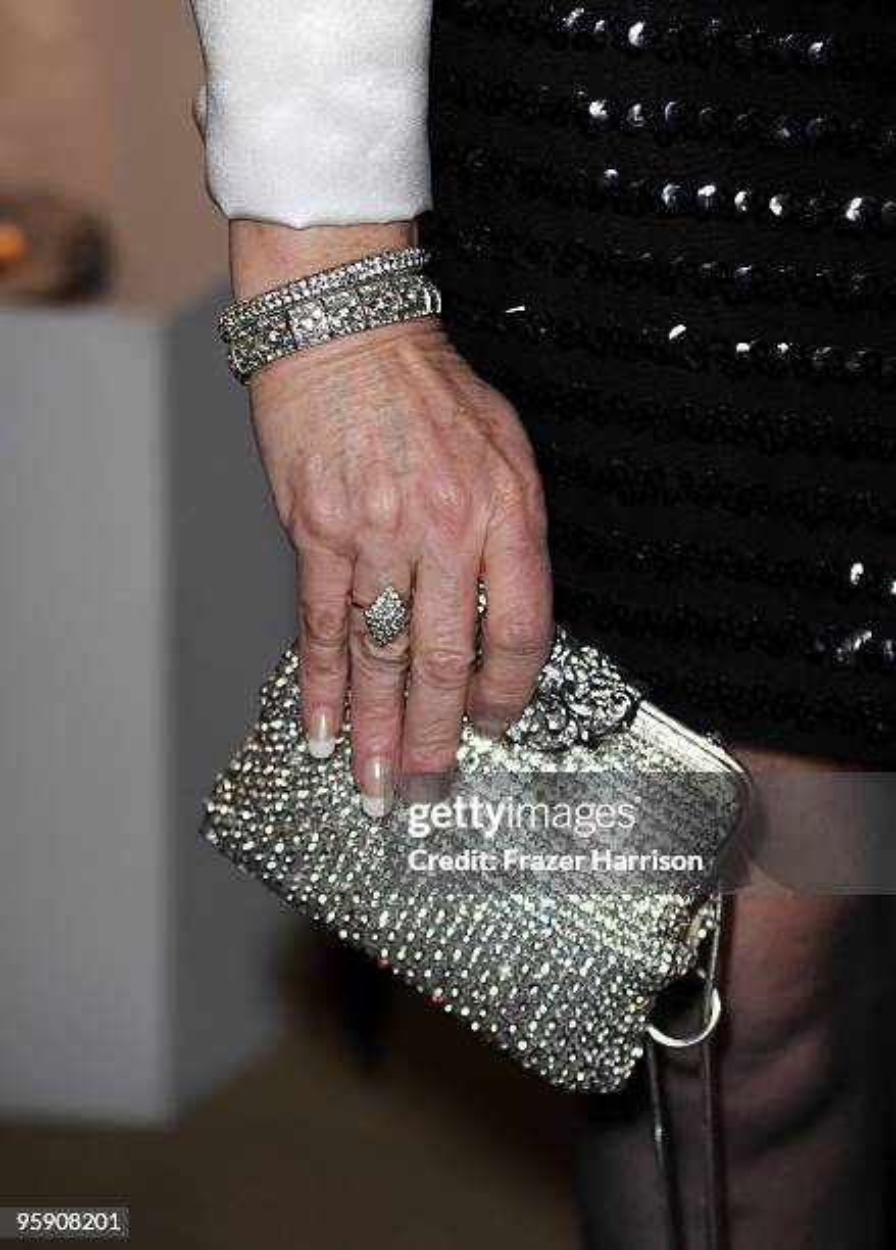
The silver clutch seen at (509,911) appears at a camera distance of 38.9 in.
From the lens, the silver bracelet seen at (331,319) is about 36.5 in away.
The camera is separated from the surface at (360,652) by 37.6 in.
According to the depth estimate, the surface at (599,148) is 36.6 in from the camera.
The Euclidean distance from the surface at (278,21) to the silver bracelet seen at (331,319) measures 3.4 in.
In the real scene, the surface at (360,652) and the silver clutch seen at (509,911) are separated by 3.9 in, point to point.
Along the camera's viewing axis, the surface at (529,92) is 36.7 in out.
